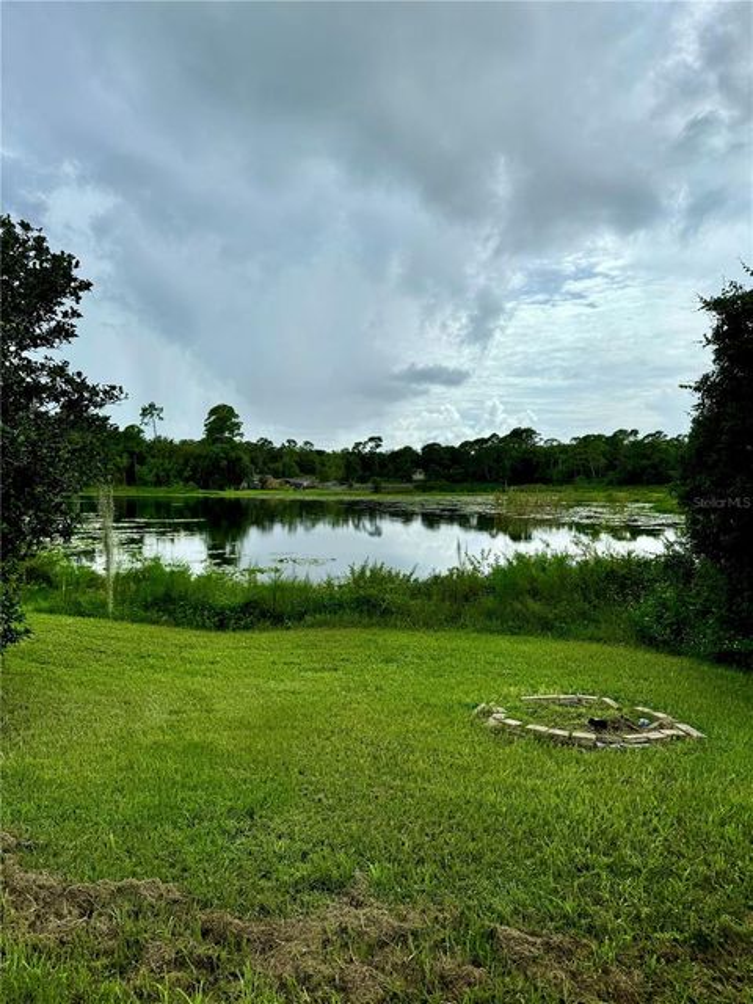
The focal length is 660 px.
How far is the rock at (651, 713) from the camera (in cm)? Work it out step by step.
Opposite edges: (634, 707), (671, 719)
Physical size ~ 30.1 cm
Size in pixels = sqrt((671 - 634)**2 + (719 - 707)**2) = 39 px
Depth = focal length * physical size / size in pixels = 660 * 30.1 / 39 = 509.4 cm
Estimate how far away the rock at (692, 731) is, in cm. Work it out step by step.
Opposite edges: (675, 723), (704, 738)
Physical size ~ 22.7 cm
Size in pixels = sqrt((704 - 675)**2 + (738 - 723)**2) = 33 px
Depth = focal length * physical size / size in pixels = 660 * 22.7 / 33 = 454.0 cm
